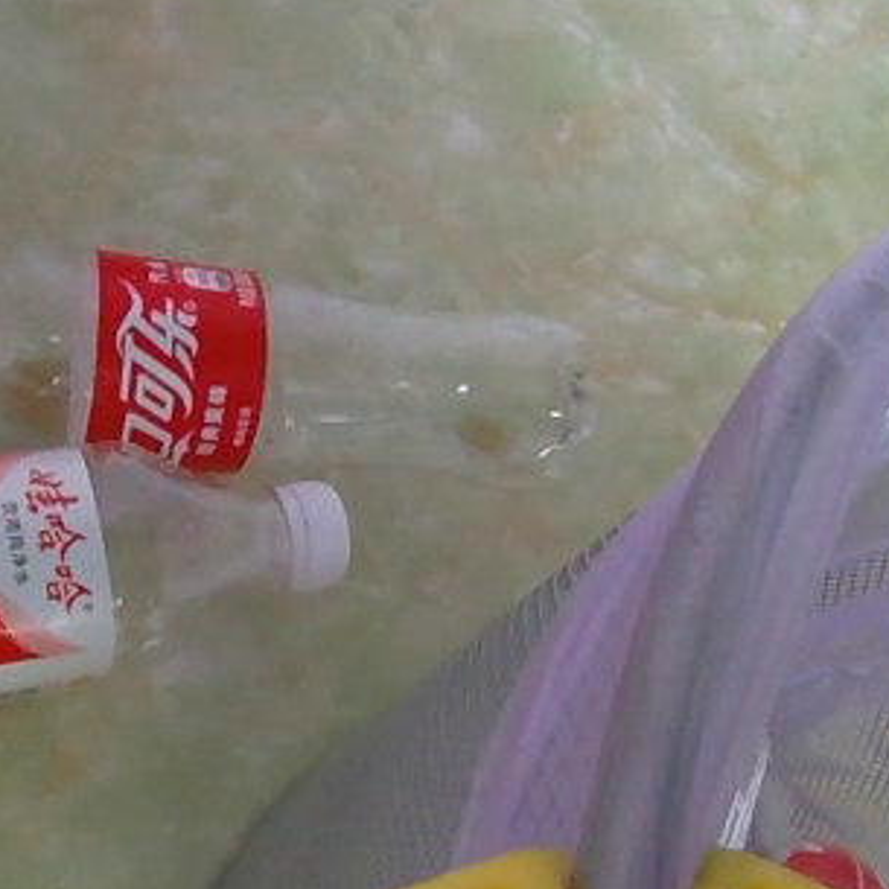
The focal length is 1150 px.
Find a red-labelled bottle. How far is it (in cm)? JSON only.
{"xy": [214, 368], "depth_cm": 31.8}
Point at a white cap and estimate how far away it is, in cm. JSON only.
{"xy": [313, 505], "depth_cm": 33.3}
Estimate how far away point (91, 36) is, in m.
0.404
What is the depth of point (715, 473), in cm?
10.0
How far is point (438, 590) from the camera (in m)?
0.394
